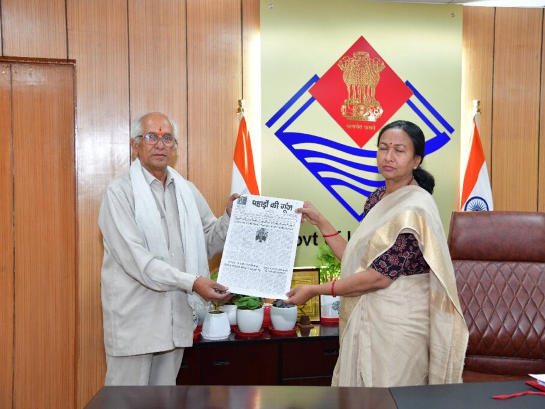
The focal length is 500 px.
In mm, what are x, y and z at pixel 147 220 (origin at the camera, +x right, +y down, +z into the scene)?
(-581, 77, 2304)

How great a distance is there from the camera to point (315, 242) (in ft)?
10.9

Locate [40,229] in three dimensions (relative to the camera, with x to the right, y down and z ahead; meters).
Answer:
(-1.46, 0.16, 3.14)

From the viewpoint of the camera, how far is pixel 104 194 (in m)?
2.35

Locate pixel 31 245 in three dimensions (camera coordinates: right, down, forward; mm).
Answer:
(-1518, 259, 3139)

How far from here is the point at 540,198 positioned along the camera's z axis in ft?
11.5

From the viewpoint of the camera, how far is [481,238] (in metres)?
2.65

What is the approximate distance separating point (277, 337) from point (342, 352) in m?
0.79

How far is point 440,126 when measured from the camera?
340 cm

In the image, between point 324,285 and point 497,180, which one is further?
point 497,180

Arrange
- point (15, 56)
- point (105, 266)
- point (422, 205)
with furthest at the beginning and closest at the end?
point (15, 56)
point (105, 266)
point (422, 205)

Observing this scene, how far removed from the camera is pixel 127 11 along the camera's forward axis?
10.1 feet

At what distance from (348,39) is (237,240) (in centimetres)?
176

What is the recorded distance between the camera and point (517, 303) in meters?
2.62

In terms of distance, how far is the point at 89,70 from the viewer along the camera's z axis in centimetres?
304

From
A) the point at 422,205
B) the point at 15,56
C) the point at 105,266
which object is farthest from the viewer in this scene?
the point at 15,56

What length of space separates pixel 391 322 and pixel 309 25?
6.96ft

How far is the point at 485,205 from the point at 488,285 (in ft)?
2.88

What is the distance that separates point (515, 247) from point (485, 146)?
3.56ft

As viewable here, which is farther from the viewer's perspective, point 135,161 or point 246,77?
point 246,77

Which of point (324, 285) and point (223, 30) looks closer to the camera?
point (324, 285)

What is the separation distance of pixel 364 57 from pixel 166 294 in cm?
205

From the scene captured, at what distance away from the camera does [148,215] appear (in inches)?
91.0
